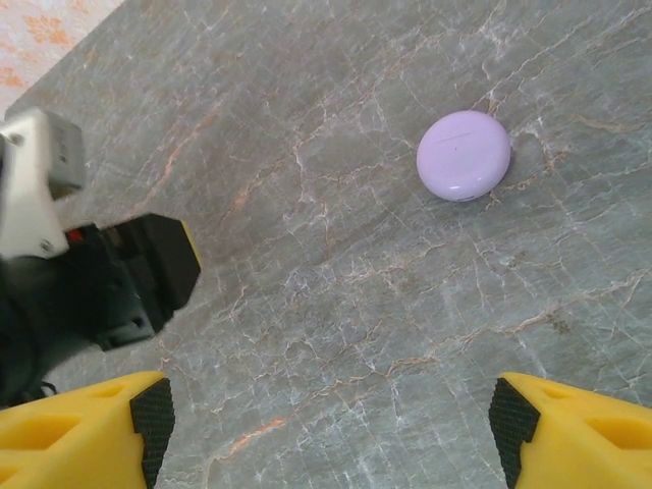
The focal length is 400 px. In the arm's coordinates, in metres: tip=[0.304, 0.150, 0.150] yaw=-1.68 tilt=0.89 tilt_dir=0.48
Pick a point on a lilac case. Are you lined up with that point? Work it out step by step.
Lilac case: pixel (464, 155)
Spot straight below the gripper: (480, 364)
Error right in the image ≈ 0.007 m, after correcting for the viewing angle (in raw pixels, the point is left of the landing spot)
Error up in the image ≈ 0.105 m
Image right, in the arm's axes = (cos(yaw), sin(yaw)) = (cos(-1.68), sin(-1.68)) = (-0.109, -0.994)
Image up, in the arm's axes = (-sin(yaw), cos(yaw)) = (0.994, -0.109)
Move = error right × image right + error up × image up = 0.007 × (-0.109, -0.994) + 0.105 × (0.994, -0.109) = (0.104, -0.018) m
Target = tip + move = (0.304, 0.150) + (0.104, -0.018) = (0.408, 0.132) m
Length of the move = √(0.104² + (-0.018)²) = 0.106 m
Lined up (within 0.02 m)? 0.106 ≥ 0.02, so no
